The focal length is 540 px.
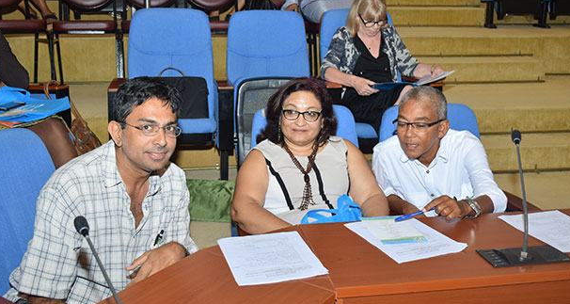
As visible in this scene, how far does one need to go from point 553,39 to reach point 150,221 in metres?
4.88

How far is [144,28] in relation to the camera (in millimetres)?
3685

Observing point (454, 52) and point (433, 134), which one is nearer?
point (433, 134)

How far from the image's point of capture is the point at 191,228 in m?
3.23

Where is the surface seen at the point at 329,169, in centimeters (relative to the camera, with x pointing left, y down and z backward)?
(-18, 7, -217)

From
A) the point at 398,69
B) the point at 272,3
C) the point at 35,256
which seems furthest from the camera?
the point at 272,3

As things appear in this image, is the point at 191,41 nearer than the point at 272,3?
Yes

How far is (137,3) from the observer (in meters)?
5.06

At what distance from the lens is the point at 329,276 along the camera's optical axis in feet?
4.55

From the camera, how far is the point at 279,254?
1.48m

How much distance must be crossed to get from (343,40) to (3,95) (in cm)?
206

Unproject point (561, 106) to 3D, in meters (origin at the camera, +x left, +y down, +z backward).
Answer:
(-2.20, -0.36, -4.31)

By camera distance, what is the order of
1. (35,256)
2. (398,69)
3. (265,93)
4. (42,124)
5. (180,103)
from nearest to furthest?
(35,256) → (180,103) → (42,124) → (265,93) → (398,69)

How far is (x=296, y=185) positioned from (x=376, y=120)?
1.38 metres

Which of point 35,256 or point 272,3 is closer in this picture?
point 35,256

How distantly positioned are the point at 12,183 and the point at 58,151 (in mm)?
385

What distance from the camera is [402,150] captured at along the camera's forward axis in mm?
2323

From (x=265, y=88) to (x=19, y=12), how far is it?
11.9 ft

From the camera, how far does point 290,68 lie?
3.88 meters

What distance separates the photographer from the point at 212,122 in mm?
3430

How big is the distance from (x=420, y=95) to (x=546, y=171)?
249 centimetres

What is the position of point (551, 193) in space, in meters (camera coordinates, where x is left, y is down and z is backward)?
(-1.83, 0.28, -3.72)

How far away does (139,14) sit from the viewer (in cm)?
368
